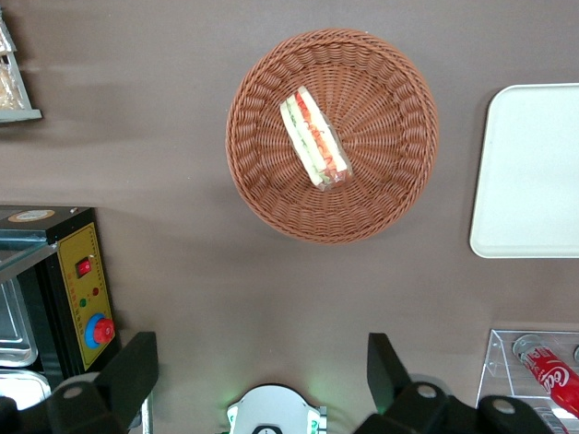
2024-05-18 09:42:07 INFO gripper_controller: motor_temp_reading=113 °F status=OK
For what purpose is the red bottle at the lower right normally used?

Holding a soft drink

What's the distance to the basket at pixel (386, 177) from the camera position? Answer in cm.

54.5 centimetres

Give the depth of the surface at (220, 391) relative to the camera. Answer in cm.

71.7 centimetres

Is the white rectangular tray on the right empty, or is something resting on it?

The visible part of the white tray is empty.

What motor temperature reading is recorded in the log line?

113 °F

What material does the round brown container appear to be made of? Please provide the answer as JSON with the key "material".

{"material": "wicker"}

